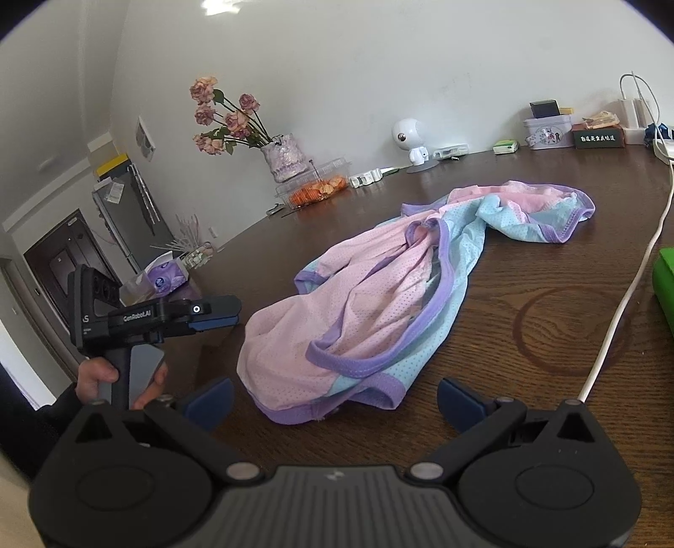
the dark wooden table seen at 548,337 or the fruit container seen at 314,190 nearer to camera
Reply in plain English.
The dark wooden table is in front.
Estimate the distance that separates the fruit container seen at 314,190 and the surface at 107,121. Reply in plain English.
3.360 m or so.
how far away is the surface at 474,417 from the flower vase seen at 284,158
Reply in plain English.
~1.023 m
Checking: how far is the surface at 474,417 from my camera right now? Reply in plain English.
The surface at 474,417 sits about 0.094 m away.
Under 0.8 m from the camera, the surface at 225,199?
nope
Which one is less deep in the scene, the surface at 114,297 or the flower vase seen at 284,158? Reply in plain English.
It looks like the surface at 114,297 is nearer.
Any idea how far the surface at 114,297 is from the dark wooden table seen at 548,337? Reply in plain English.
0.386 m or so.
